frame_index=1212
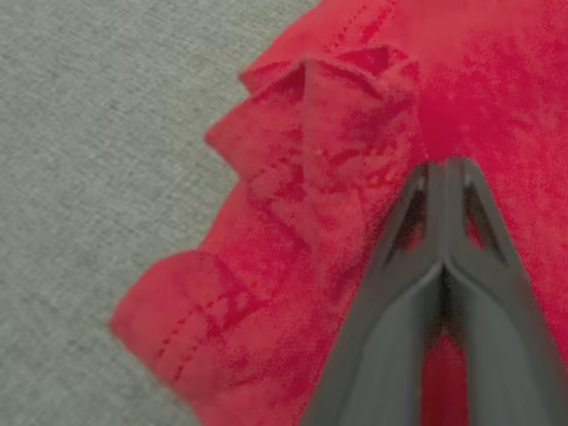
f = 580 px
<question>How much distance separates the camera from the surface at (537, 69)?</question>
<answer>Roughly 10.7cm.</answer>
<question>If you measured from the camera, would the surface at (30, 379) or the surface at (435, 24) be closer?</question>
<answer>The surface at (435, 24).</answer>
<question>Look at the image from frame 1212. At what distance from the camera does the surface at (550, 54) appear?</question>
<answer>Roughly 10.5cm.</answer>
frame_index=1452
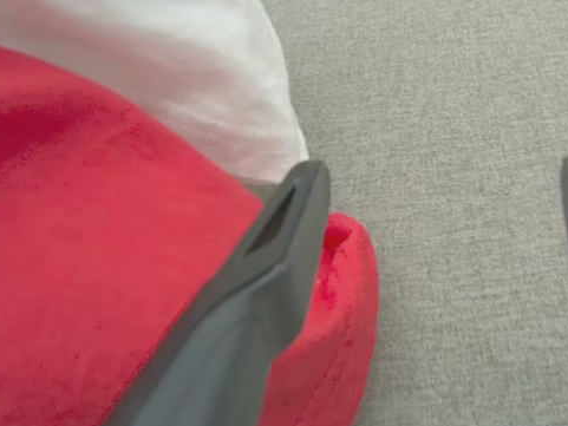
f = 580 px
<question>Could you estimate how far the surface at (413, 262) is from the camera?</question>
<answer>Roughly 18.6cm.</answer>
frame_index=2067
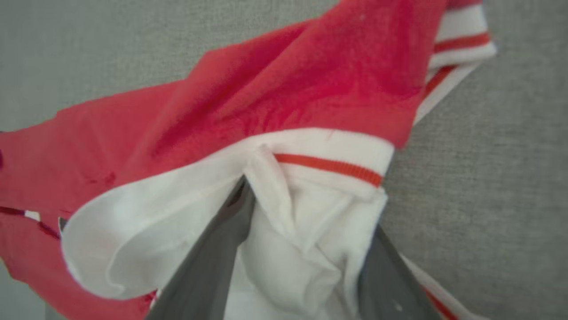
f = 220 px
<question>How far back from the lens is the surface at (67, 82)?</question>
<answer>Roughly 18.3cm.</answer>
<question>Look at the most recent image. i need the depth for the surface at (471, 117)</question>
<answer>Roughly 7.7cm.</answer>
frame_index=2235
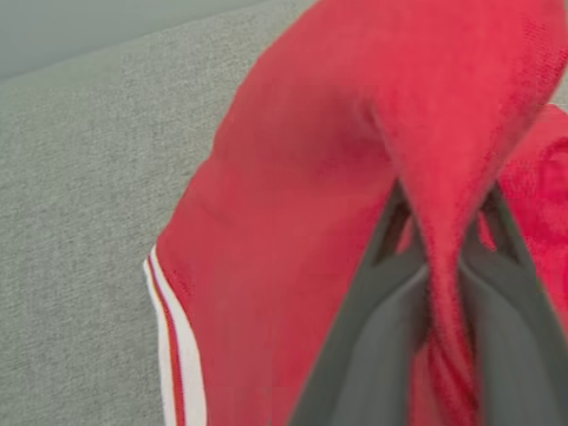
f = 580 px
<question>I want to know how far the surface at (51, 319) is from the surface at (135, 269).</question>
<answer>Roughly 4.0cm.</answer>
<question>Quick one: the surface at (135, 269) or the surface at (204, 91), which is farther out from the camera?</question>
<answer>The surface at (204, 91).</answer>
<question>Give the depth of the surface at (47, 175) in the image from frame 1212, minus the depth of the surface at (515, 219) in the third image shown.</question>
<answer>9.7cm.</answer>
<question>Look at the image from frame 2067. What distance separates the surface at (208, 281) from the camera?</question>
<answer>Roughly 6.4cm.</answer>
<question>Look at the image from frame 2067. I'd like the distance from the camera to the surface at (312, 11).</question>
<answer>Roughly 10.0cm.</answer>
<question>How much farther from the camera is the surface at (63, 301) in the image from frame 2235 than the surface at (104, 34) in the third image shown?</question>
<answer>14.0cm.</answer>
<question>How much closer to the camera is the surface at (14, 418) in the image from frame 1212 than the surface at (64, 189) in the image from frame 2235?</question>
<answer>20.0cm.</answer>
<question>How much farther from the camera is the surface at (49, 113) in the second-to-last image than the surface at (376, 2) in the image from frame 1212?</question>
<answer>6.2cm.</answer>
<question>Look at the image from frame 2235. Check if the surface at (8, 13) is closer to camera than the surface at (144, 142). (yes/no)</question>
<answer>No.</answer>
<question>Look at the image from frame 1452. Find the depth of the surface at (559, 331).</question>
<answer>Roughly 15.7cm.</answer>
